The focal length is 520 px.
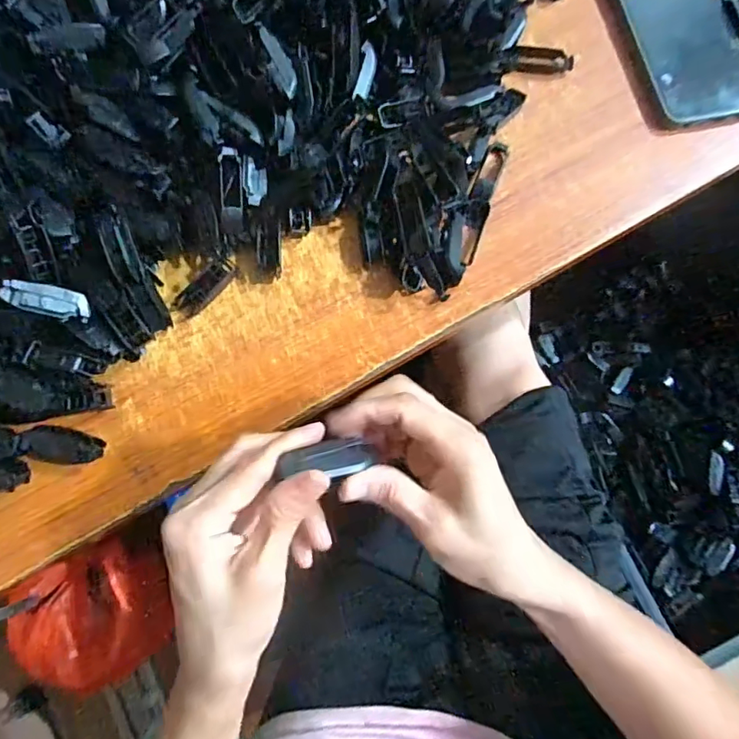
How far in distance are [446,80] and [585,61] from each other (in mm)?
124

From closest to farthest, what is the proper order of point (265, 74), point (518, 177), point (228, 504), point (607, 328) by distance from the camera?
point (228, 504) → point (265, 74) → point (518, 177) → point (607, 328)

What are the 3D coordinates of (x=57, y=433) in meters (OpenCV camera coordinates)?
(-0.205, 0.040, 0.336)

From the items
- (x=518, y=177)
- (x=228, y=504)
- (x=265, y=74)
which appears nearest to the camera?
(x=228, y=504)

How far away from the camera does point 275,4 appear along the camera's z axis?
32.1 centimetres

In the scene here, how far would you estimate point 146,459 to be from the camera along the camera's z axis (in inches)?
13.20

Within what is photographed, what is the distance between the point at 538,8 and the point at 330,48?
20.1cm

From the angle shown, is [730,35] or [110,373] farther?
[730,35]

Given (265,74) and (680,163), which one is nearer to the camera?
(265,74)

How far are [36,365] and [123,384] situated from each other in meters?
0.053

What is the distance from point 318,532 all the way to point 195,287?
184mm

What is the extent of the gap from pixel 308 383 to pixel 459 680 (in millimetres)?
279

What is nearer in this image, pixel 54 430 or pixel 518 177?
pixel 54 430

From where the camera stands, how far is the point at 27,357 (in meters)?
0.317

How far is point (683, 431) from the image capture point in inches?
28.38

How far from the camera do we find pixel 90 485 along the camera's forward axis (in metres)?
0.331

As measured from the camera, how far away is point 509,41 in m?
0.383

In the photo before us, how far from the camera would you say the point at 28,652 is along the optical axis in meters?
0.736

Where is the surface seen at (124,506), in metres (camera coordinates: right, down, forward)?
(-0.155, 0.084, 0.330)

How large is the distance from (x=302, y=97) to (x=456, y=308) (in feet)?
0.585

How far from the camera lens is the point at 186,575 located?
0.778ft

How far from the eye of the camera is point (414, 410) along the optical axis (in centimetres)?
26.8

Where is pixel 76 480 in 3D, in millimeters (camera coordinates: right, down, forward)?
(-188, 69, 331)
